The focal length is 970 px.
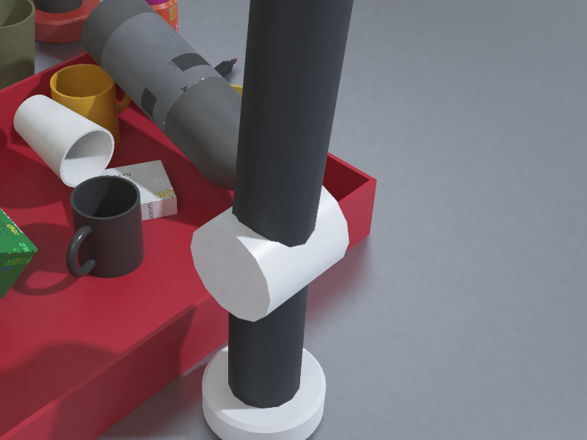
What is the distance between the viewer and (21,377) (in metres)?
0.877

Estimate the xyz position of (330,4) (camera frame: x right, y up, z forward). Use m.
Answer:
(0.022, 0.126, 0.568)

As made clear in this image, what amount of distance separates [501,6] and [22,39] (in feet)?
2.319

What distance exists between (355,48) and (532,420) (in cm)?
64.4

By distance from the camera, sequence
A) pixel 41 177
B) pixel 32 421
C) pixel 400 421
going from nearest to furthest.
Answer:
pixel 32 421 < pixel 400 421 < pixel 41 177

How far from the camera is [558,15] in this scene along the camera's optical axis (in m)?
1.446

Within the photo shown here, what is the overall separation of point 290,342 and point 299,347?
0.066 ft

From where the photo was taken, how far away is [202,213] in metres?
1.060

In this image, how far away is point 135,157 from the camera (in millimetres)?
1130

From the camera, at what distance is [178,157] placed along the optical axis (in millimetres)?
1134

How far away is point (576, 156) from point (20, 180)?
2.150 feet

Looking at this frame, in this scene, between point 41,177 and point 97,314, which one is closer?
point 97,314

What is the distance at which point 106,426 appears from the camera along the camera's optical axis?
2.750ft

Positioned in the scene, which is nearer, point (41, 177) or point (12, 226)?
point (12, 226)

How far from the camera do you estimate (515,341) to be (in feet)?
3.098

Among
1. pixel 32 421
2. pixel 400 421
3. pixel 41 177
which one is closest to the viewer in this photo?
pixel 32 421

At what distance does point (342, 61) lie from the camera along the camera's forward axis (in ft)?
2.019

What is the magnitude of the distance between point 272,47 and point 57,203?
1.772 feet

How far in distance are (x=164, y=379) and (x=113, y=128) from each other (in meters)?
0.363

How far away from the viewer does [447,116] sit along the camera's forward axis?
1.229m

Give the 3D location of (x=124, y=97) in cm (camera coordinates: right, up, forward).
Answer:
(-20.3, 14.6, 116.5)

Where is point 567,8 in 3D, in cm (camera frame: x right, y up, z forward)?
(41.2, 31.8, 146.3)
